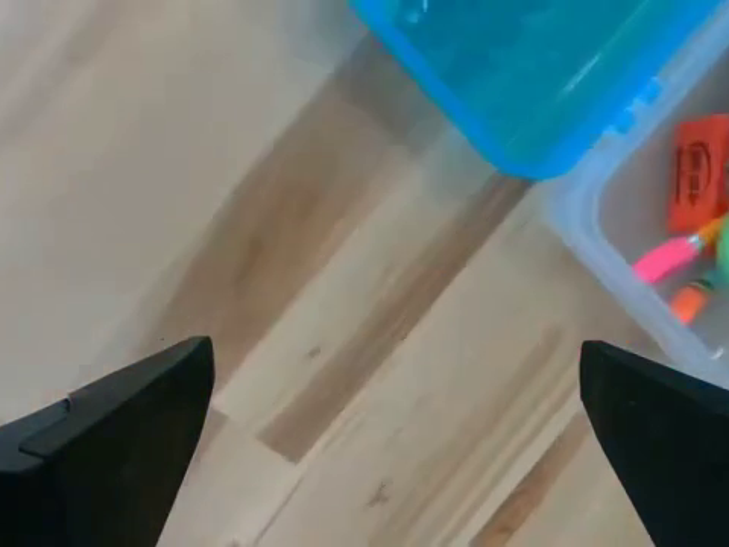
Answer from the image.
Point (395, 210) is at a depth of 0.20 meters.
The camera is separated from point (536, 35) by 0.19 meters.
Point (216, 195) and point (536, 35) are 0.14 meters apart.
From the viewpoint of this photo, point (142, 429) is 0.08 meters away.
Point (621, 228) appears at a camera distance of 0.21 meters.
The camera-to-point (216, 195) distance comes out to 0.18 meters.
